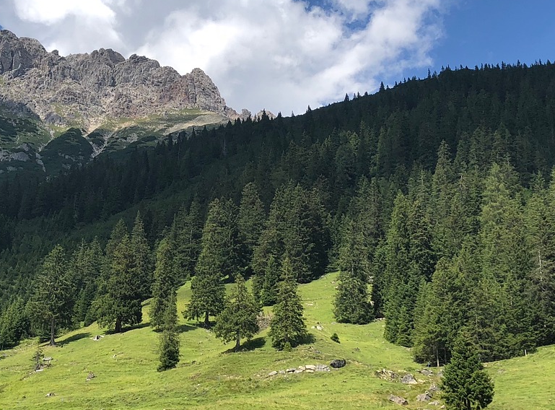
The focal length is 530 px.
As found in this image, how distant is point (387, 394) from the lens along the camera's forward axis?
6819cm

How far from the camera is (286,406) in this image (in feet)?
206

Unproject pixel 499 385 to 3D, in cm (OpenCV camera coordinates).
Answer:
(3140, 2637, 8064)

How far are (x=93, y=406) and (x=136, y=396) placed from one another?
21.1ft

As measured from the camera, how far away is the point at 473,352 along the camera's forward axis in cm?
6162

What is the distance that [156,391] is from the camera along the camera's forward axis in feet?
245

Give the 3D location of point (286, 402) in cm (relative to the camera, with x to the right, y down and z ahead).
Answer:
(85, 2421, 6461)

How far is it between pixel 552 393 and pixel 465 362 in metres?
19.7

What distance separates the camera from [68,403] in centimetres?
7159

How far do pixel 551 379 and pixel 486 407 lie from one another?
23.5m

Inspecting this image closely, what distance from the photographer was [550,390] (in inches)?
2912

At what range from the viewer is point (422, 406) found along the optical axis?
65333 millimetres

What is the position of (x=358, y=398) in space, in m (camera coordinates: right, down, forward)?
(9.50, 23.66, 65.41)

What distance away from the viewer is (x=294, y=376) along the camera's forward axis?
78865 millimetres

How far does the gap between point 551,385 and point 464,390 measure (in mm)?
23307

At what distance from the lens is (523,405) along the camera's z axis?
6568 centimetres
